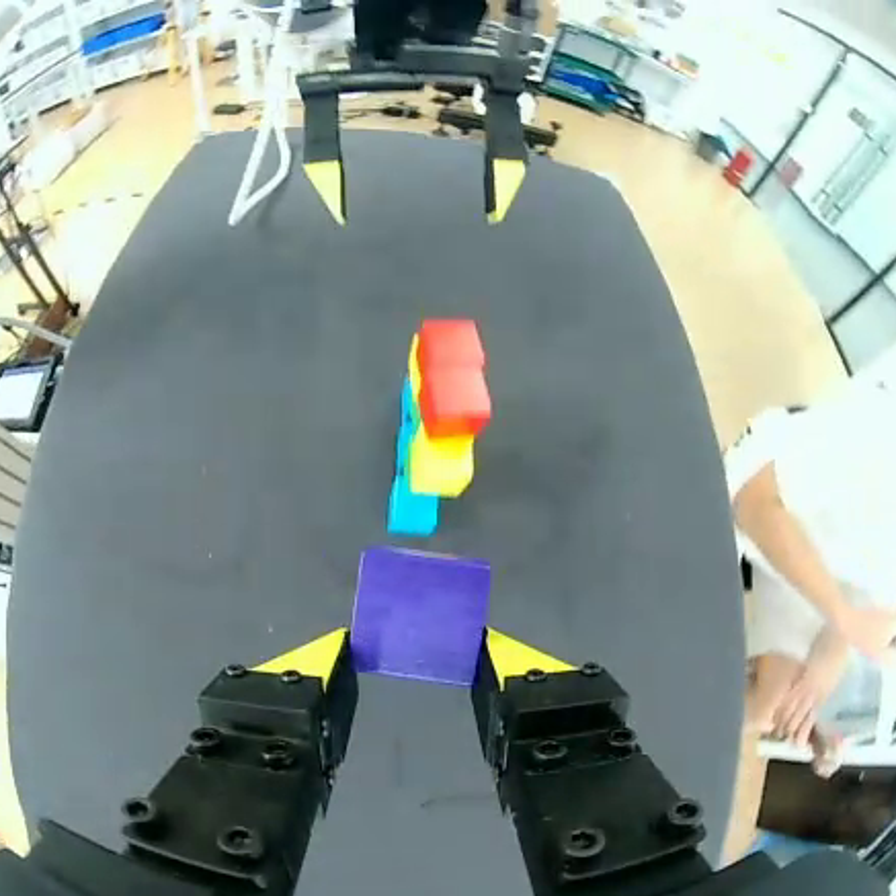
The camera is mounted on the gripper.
> What's the minimum gripper opening that fits around the purple cube seen at [421, 612], in inches? Return JSON.
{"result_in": 1.1}
> Now determine: the red cubes seen at [454, 374] or the purple cube seen at [421, 612], which is farther from the camera? Return JSON.
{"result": "red cubes"}
